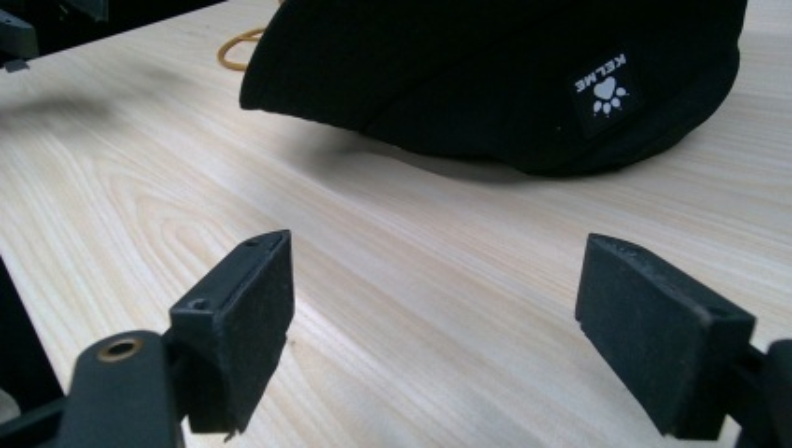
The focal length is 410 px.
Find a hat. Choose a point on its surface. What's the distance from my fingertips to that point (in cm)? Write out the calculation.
Where the fingertips would meet: pixel (427, 247), depth: about 11.2 cm
Hat: pixel (449, 75), depth: about 19.7 cm
Forward = object depth - fingertip depth = 19.7 - 11.2 = 8.5 cm
Right of the fingertips: about 1.7 cm
Down from the fingertips: about -7.8 cm
Distance = sqrt(forward^2 + right^2 + down^2) = sqrt(8.5^2 + 1.7^2 + (-7.8)^2) = 11.7 cm
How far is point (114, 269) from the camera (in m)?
0.20
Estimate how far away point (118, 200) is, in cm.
24.6
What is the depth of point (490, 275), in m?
0.17
